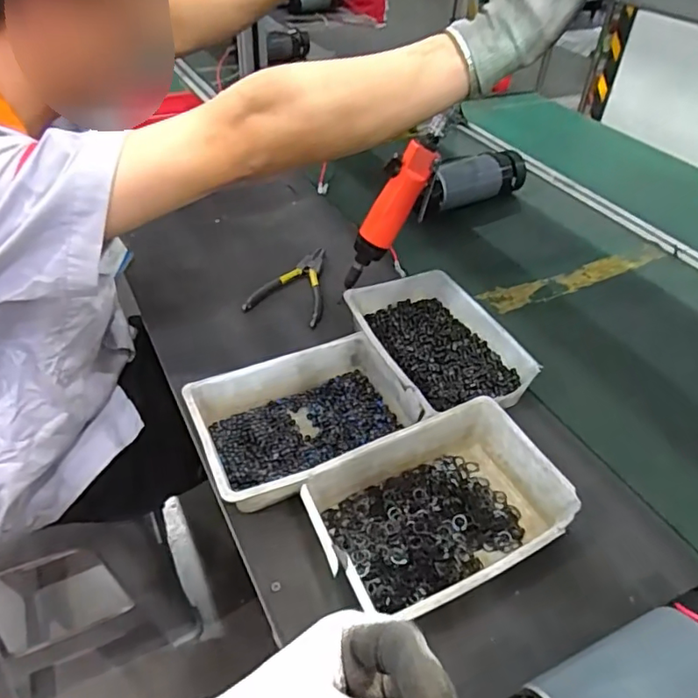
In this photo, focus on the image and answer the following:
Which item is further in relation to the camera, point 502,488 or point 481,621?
point 502,488

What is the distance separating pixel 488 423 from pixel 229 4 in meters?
0.594

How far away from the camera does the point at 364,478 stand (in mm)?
509

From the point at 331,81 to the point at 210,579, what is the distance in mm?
1145

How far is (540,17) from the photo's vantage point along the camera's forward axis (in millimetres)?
422

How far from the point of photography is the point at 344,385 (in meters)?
0.613

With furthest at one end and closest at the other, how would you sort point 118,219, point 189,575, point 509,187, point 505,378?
point 189,575 > point 509,187 > point 505,378 > point 118,219

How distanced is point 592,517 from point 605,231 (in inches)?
23.02

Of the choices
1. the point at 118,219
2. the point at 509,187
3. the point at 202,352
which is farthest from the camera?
the point at 509,187

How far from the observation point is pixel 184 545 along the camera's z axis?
4.253 feet

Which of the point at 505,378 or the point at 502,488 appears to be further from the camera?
the point at 505,378

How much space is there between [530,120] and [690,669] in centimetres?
130.5

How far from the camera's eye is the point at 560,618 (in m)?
0.442

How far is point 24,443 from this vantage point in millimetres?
623

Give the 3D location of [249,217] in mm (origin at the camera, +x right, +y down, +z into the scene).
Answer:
(-161, -213, 909)

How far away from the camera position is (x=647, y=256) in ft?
2.856

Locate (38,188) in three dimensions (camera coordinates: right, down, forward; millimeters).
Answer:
(-240, -124, 433)

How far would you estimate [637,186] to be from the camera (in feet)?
4.216

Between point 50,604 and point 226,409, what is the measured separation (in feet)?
3.072

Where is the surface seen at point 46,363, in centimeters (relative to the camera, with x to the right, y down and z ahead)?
(-32.4, 1.5, 59.9)

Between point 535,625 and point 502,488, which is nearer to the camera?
point 535,625

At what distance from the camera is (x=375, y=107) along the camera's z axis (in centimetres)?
45.7

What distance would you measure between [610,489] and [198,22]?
0.712 metres
